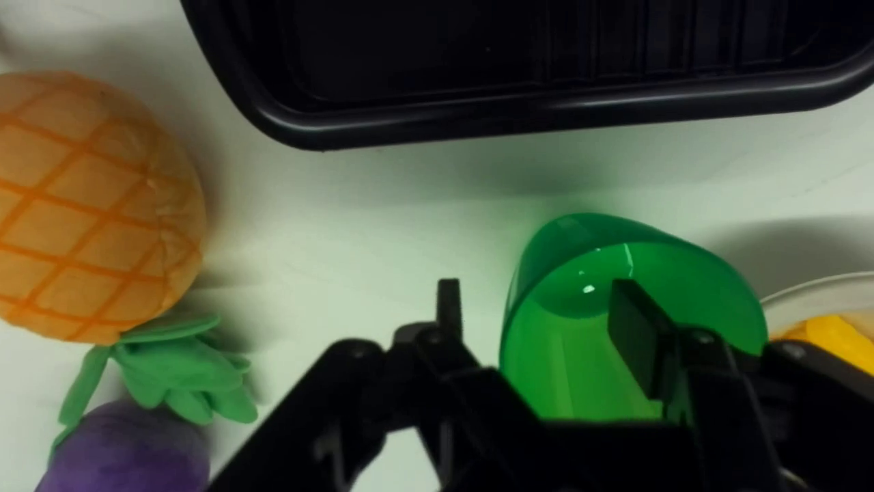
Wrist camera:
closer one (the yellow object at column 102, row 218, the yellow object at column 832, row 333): the yellow object at column 102, row 218
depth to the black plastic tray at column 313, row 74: 20cm
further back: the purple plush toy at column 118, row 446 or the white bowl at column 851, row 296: the purple plush toy
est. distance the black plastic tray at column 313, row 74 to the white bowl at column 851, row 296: 22cm
